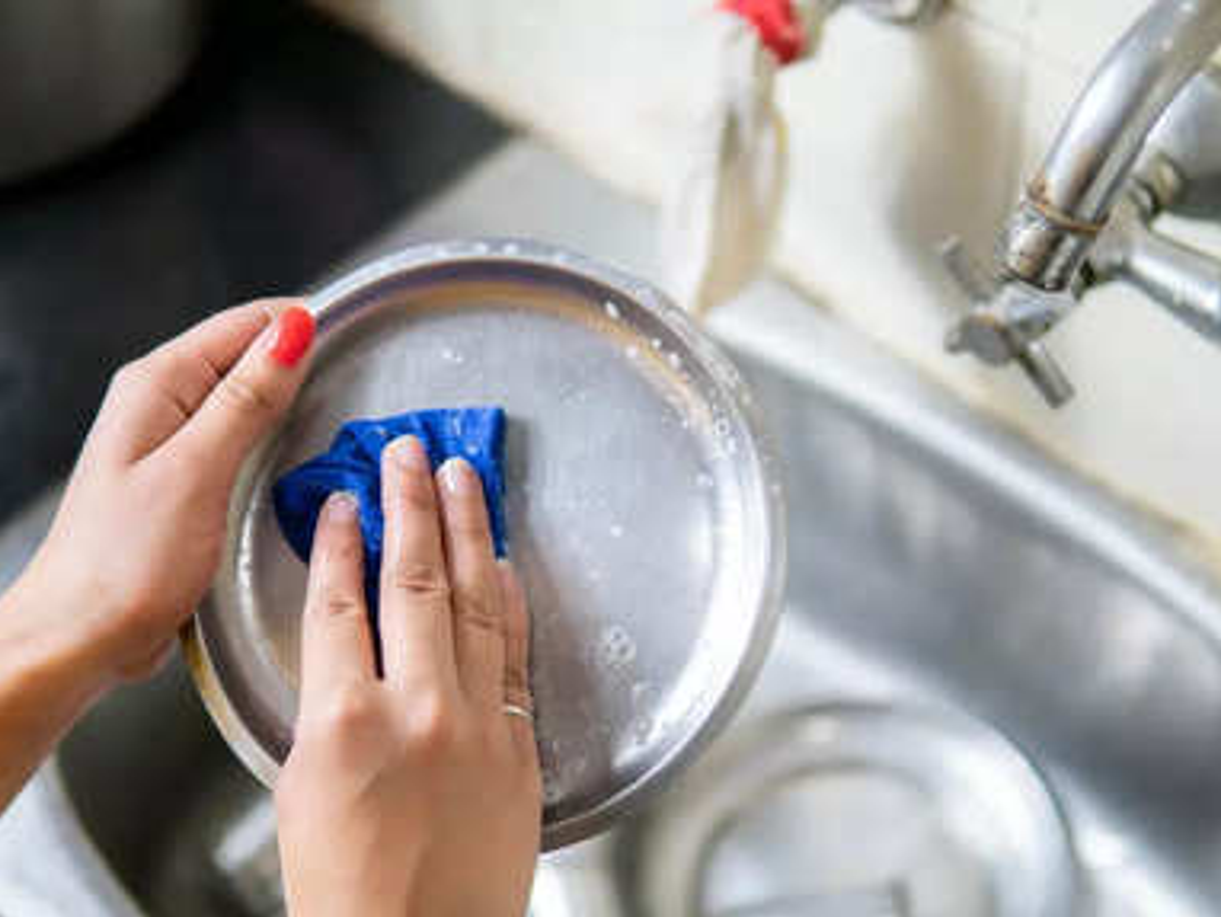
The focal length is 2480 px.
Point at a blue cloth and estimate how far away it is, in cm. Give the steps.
Pixel: (365, 474)
Opposite edges: (276, 512), (503, 436)
Span in the image = sqrt((503 - 276)**2 + (512 - 436)**2) = 239 px
Real span ~ 8.1 cm
Distance = focal length * real span / span in the image = 2480 * 8.1 / 239 = 84.1 cm
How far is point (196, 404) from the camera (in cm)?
84.3
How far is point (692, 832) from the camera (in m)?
1.096
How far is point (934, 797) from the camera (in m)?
1.089
